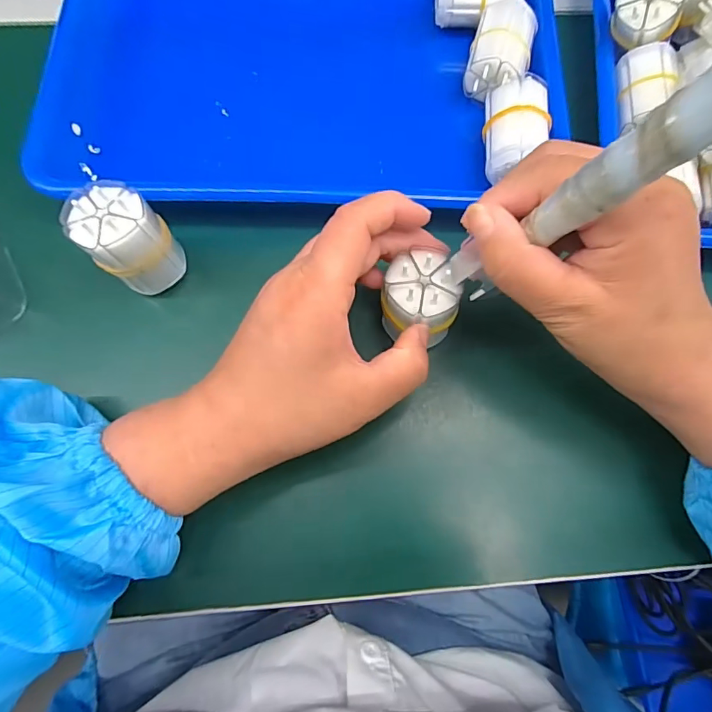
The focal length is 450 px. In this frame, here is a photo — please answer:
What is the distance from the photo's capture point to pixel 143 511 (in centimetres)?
19.9

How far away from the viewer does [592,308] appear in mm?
167

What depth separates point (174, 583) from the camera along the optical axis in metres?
0.244

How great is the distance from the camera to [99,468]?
19.5cm

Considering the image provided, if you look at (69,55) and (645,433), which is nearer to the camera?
(645,433)

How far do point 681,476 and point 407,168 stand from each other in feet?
0.869

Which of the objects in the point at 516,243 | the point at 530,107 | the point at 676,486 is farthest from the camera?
the point at 530,107

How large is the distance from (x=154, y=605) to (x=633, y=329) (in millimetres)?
259

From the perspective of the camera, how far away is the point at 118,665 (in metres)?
0.376

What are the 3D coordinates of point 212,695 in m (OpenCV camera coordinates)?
(-0.091, 0.219, 0.304)

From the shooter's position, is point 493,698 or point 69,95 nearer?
point 493,698

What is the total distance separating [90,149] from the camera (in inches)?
12.44

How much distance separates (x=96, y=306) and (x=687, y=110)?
326 millimetres

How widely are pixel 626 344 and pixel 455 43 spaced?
0.917 feet

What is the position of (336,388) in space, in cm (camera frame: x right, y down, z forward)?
(-0.7, 1.4, 19.3)

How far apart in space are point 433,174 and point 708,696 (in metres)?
0.628

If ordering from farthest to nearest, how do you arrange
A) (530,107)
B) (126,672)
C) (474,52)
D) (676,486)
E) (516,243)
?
(126,672) → (474,52) → (530,107) → (676,486) → (516,243)

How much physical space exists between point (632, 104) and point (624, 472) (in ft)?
0.758

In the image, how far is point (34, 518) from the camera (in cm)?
17.7

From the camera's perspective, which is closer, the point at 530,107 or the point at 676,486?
the point at 676,486

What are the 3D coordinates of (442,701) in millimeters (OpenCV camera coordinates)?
(50, 196, 253)

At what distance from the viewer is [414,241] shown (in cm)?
22.5

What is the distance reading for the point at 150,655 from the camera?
37.5 cm
